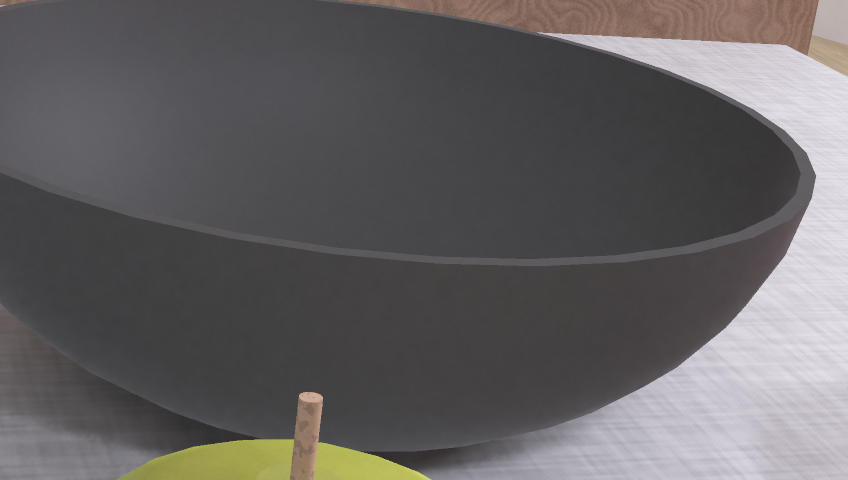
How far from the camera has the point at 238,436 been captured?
12.67 inches

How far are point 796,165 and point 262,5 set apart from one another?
0.148 metres

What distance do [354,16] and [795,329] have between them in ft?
0.440

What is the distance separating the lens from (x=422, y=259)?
0.257 m

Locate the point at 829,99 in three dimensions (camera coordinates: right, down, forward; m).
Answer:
(0.155, -0.054, 0.646)

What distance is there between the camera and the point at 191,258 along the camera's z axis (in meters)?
0.259

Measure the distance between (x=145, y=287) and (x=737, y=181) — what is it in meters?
0.152

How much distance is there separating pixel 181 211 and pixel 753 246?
15.7 centimetres

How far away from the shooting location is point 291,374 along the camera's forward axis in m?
0.271

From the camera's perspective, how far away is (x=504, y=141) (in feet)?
1.368

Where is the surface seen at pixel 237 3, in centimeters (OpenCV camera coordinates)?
(-4.6, -5.8, 41.6)

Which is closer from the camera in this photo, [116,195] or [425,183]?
[116,195]

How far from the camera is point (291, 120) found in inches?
16.54

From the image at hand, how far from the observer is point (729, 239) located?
0.935 feet

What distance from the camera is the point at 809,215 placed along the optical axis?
50.2 centimetres

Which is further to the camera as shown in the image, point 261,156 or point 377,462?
point 261,156
